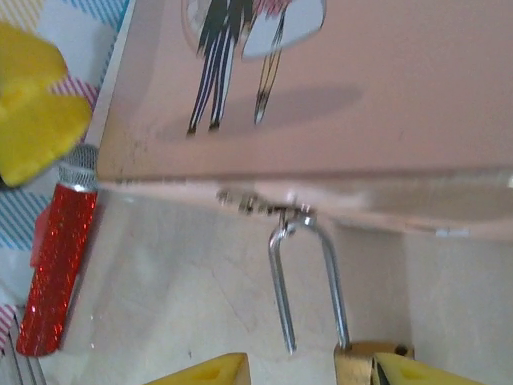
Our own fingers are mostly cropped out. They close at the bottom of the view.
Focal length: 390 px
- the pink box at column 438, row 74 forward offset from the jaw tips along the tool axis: 14 millimeters
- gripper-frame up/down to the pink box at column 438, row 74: up by 65 millimeters
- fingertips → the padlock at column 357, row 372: 59 millimeters
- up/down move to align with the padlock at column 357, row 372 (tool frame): down by 41 millimeters
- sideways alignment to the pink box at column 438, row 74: right by 25 millimeters
